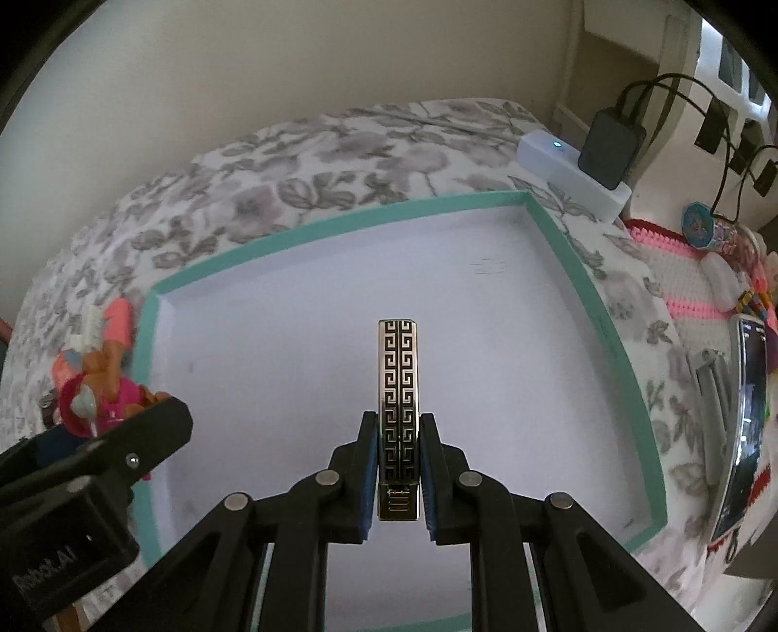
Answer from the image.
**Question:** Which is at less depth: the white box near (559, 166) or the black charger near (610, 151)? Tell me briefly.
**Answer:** The black charger is closer.

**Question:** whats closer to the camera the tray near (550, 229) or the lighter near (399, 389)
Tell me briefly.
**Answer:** Pretty sure it's the lighter.

